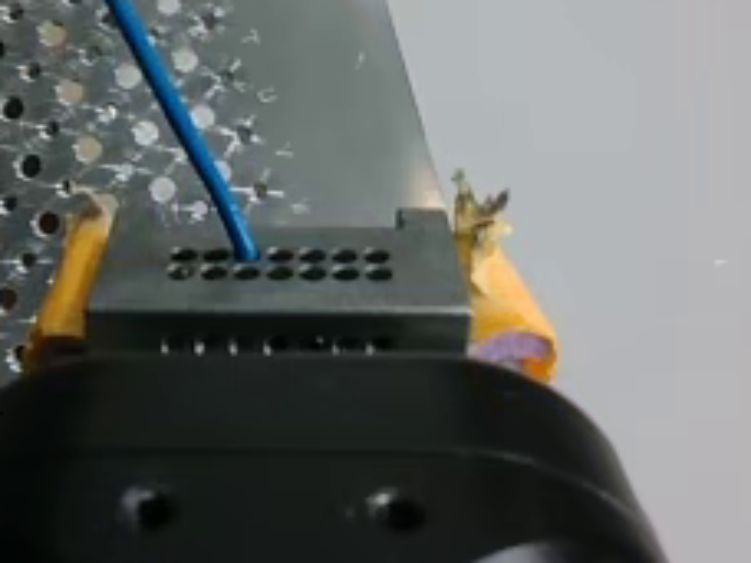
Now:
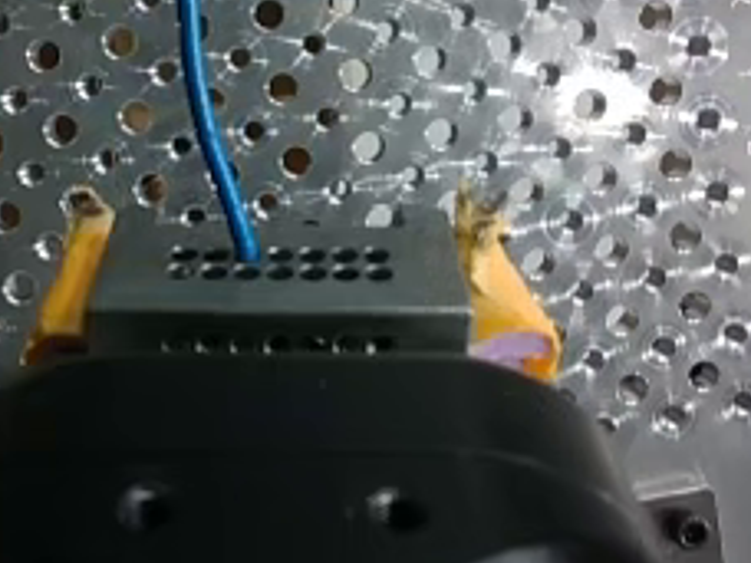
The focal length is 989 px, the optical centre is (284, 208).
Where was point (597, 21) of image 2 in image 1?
hidden
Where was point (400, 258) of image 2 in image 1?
on the gripper
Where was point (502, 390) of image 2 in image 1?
on the gripper
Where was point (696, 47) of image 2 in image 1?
hidden
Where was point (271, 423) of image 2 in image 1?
on the gripper
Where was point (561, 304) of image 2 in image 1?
hidden
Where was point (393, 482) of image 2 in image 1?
on the gripper
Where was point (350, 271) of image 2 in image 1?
on the gripper
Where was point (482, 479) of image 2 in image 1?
on the gripper
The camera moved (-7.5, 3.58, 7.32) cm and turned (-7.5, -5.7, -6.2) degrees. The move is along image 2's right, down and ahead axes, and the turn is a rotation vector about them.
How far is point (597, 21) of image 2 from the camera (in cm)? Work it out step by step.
In image 1: hidden, so can't triangulate
Estimated depth: about 27.3 cm
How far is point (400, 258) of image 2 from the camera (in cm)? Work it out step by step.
In image 1: it moves with the camera, so can't triangulate
Estimated depth: about 11.8 cm
